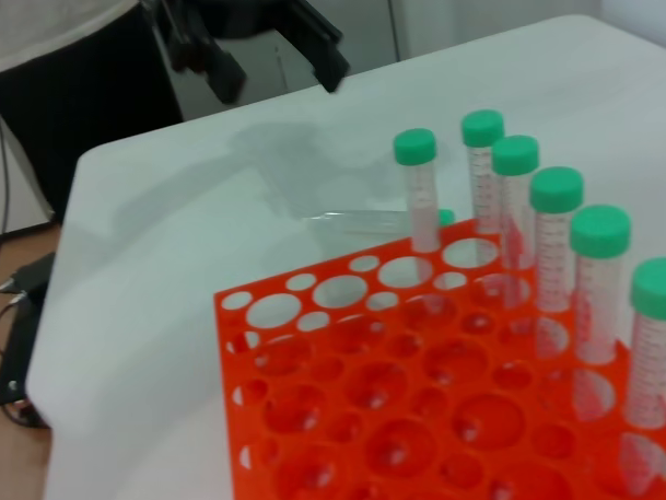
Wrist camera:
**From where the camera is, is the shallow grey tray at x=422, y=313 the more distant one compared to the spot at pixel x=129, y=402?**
not found

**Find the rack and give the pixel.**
x=338, y=428

